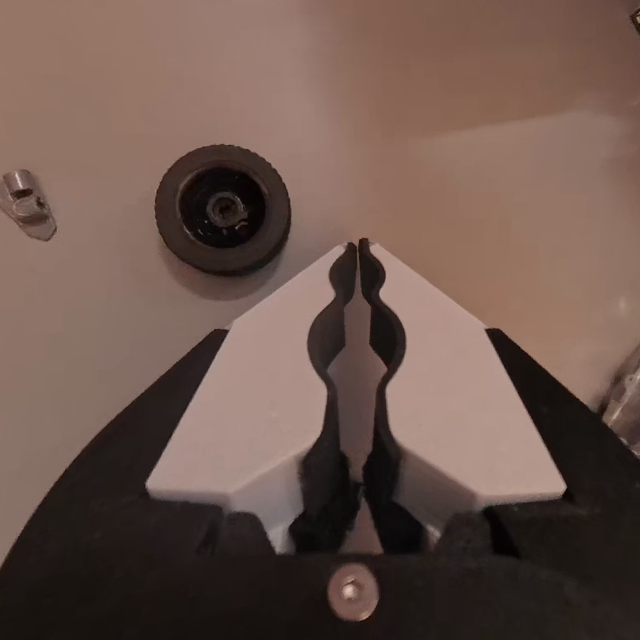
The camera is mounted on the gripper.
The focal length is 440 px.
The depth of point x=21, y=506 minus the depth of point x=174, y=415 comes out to 7.8cm.
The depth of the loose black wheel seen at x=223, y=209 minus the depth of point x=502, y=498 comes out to 8.5cm.
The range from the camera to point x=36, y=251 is 15.5cm.
